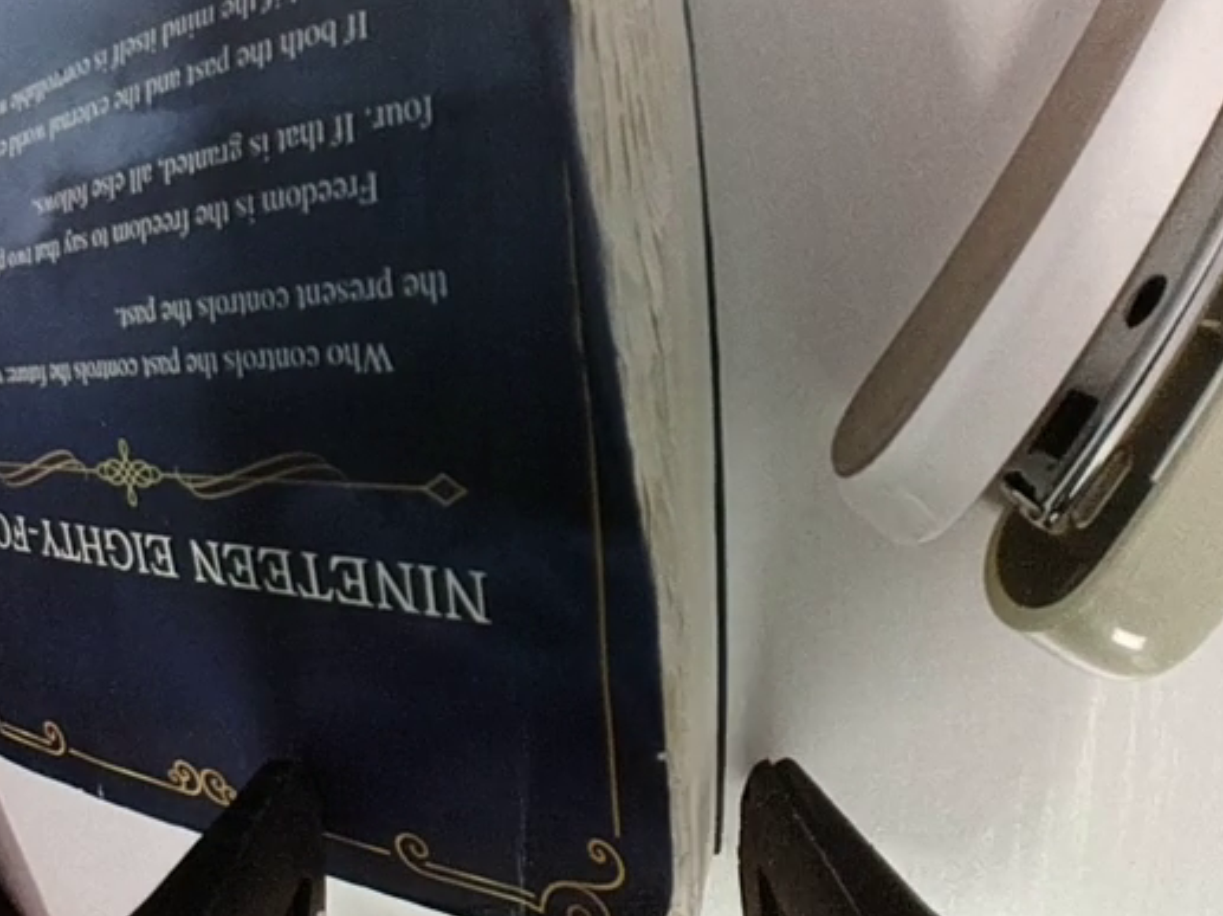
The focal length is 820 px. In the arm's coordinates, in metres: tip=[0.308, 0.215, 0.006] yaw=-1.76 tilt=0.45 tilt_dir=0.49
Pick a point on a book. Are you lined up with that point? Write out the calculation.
Book: pixel (296, 259)
Going straight down, the gripper lands at: (568, 797)
Error right in the image: about -0.025 m
Error up in the image: about 0.066 m
Image right, in the arm's axes = (cos(yaw), sin(yaw)) = (cos(-1.76), sin(-1.76)) = (-0.188, -0.982)
Image up, in the arm's axes = (-sin(yaw), cos(yaw)) = (0.982, -0.188)
Move = error right * image right + error up * image up = -0.025 * (-0.188, -0.982) + 0.066 * (0.982, -0.188) = (0.070, 0.012) m
New position = tip + move = (0.308, 0.215) + (0.070, 0.012) = (0.378, 0.227) m
Distance to move = sqrt(0.070^2 + 0.012^2) = 0.071 m
Lined up (within 0.02 m)? 0.071 >= 0.02, so no
